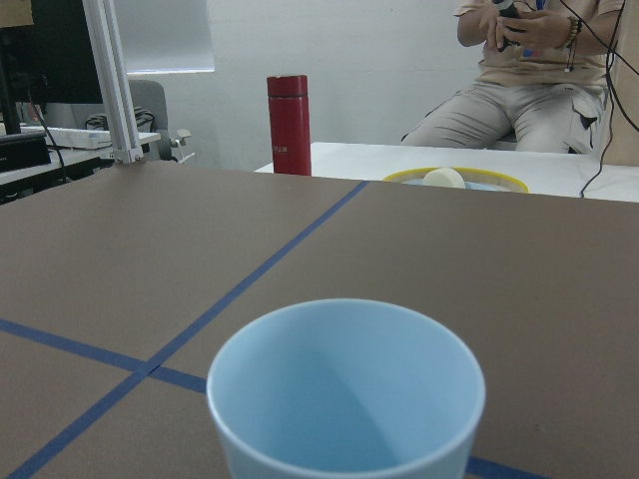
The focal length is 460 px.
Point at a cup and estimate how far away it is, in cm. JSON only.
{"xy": [326, 388], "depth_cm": 17.5}
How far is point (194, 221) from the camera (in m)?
0.50
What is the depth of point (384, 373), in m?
0.17
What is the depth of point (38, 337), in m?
0.31
